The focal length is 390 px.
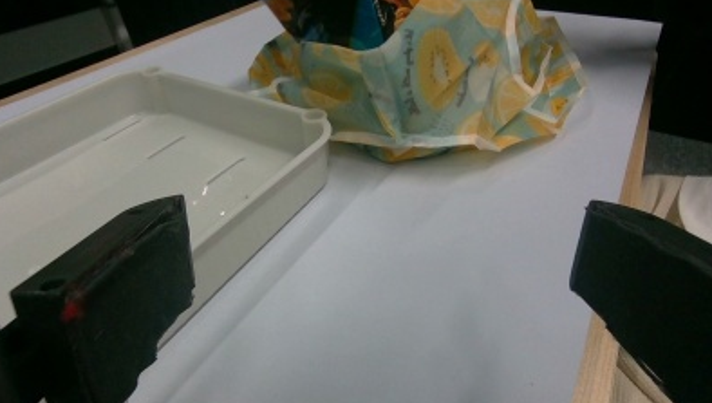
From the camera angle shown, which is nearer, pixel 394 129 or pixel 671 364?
pixel 671 364

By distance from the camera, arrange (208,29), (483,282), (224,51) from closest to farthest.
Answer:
(483,282) < (224,51) < (208,29)

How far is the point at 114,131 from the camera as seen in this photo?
31.1 centimetres

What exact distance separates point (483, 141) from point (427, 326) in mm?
134

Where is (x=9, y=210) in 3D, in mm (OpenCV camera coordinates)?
(-226, 6, 245)

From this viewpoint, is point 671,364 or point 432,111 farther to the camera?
point 432,111

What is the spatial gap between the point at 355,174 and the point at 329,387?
0.144m

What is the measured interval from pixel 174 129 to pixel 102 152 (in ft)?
0.183

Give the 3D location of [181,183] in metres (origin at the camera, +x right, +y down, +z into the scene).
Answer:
(-0.118, -0.012, 0.260)

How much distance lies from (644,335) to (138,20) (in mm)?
2196

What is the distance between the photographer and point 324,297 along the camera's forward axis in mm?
193

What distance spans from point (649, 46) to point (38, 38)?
5.908 ft

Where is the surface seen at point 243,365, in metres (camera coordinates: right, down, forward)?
(-0.049, 0.071, 0.166)

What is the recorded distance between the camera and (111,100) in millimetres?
306

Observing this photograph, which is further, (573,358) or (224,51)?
(224,51)

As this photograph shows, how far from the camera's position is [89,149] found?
0.295 m

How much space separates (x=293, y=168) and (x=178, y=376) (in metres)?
0.114

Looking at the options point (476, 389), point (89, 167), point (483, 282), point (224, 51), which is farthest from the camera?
point (224, 51)

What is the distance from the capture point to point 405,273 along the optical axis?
0.203 metres

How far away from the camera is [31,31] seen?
1.347 m

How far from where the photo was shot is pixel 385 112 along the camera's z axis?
9.81 inches

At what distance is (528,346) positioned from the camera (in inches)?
6.76

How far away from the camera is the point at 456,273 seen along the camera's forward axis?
202 mm
